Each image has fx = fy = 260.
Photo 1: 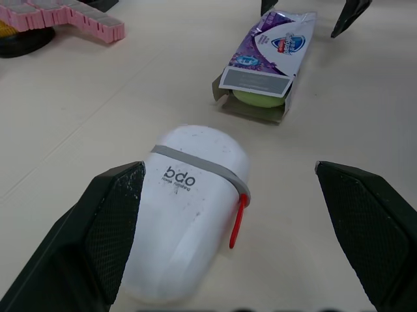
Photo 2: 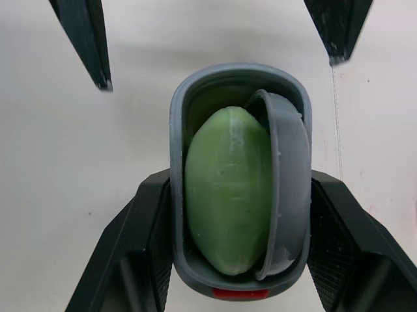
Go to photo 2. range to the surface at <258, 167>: 6.3 cm.
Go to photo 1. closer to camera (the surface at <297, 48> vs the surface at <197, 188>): The surface at <197, 188>.
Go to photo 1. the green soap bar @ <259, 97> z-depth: 21.7 cm.
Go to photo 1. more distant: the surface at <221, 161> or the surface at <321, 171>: The surface at <221, 161>.
